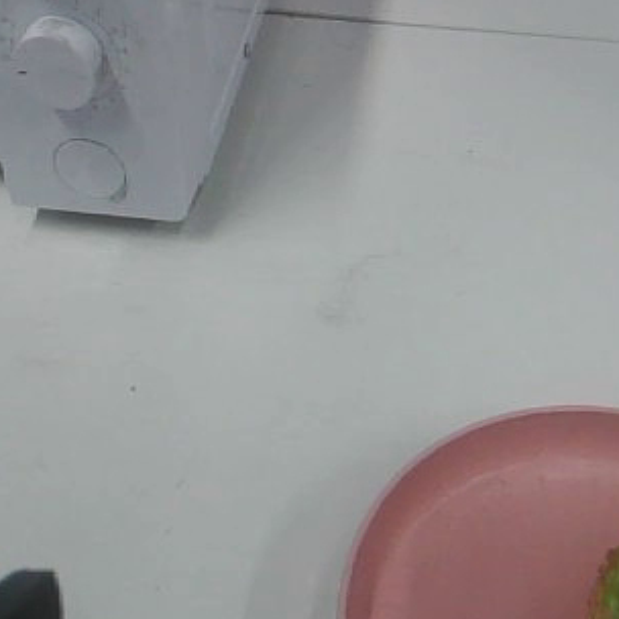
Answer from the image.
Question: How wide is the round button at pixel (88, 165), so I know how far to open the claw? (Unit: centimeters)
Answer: Approximately 3.4 centimeters

